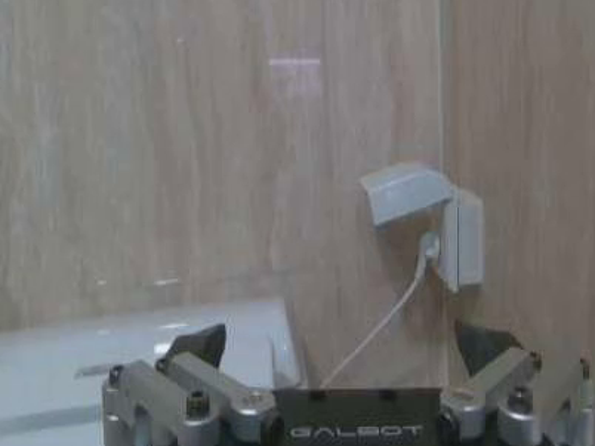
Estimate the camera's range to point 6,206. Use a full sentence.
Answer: Looking through the camera, point 6,206 is about 720 mm away.
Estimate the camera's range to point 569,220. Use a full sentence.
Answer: Looking through the camera, point 569,220 is about 456 mm away.
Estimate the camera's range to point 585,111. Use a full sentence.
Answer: Looking through the camera, point 585,111 is about 417 mm away.
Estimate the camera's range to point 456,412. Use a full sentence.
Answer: Looking through the camera, point 456,412 is about 121 mm away.
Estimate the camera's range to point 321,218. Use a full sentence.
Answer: Looking through the camera, point 321,218 is about 734 mm away.
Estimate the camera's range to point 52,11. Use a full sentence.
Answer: Looking through the camera, point 52,11 is about 705 mm away.
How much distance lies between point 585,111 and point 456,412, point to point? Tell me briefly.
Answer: Straight-line distance, point 585,111 to point 456,412: 387 mm.
